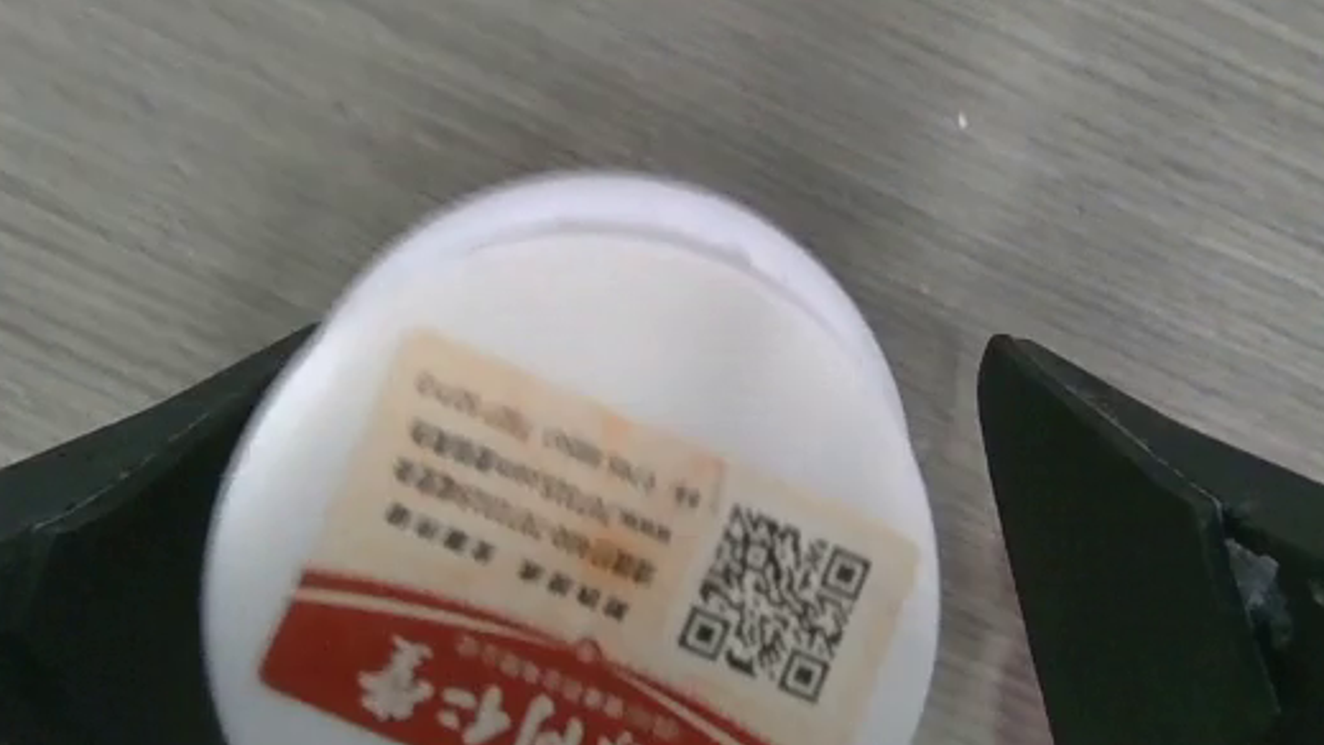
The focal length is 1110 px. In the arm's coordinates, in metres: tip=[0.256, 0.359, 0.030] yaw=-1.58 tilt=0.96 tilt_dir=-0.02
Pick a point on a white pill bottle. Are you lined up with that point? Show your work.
White pill bottle: at (577, 575)
Spot straight below the gripper: (662, 360)
Error right in the image ≈ -0.004 m
Error up in the image ≈ -0.008 m
Image right, in the arm's axes = (cos(yaw), sin(yaw)) = (cos(-1.58), sin(-1.58)) = (-0.009, -1.000)
Image up, in the arm's axes = (-sin(yaw), cos(yaw)) = (1.000, -0.009)
Move = error right × image right + error up × image up = -0.004 × (-0.009, -1.000) + (-0.008) × (1.000, -0.009) = (-0.008, 0.004) m
Target = tip + move = (0.256, 0.359) + (-0.008, 0.004) = (0.248, 0.363) m
Length of the move = √((-0.008)² + 0.004²) = 0.009 m
Lined up (within 0.02 m)? 0.009 < 0.02, so yes
